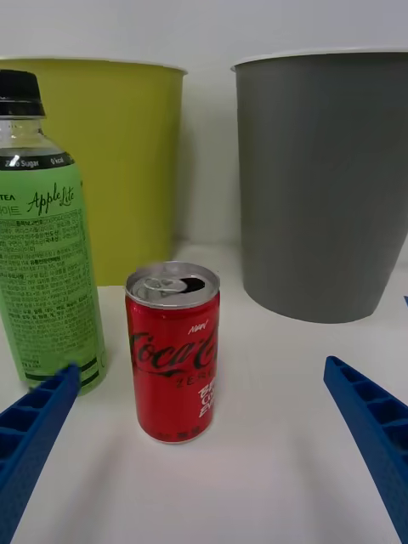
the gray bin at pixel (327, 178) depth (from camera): 27.0 cm
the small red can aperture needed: 4.9 cm
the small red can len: 11.3 cm
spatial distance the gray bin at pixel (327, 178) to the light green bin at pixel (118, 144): 20.0 cm
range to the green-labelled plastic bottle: 18.7 cm
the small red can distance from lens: 17.5 cm
